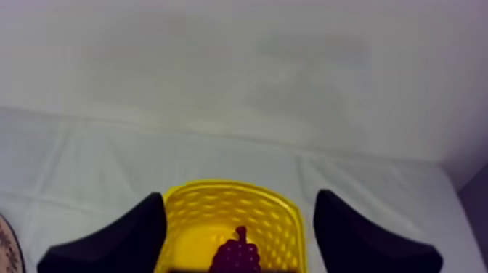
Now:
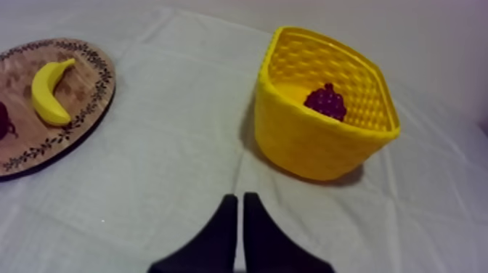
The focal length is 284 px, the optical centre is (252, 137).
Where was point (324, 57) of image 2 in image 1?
[231, 199]
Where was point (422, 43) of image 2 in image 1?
[366, 106]
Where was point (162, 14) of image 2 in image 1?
[58, 133]
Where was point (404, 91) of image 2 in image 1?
[347, 165]
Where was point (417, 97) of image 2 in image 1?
[364, 165]
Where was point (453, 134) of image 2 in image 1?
[406, 203]
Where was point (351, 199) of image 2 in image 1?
out of view
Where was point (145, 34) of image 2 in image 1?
[42, 176]
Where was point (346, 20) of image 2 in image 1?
[267, 101]
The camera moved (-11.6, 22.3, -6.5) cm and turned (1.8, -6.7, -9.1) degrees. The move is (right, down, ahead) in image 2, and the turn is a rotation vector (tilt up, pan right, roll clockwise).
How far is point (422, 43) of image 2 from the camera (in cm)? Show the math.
Same point in image 1: (366, 106)
Lens distortion: too large to triangulate
Estimated depth ≈ 56.6 cm
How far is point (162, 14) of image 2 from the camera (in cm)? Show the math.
Same point in image 1: (58, 133)
Lens distortion: too large to triangulate
Estimated depth ≈ 55.7 cm
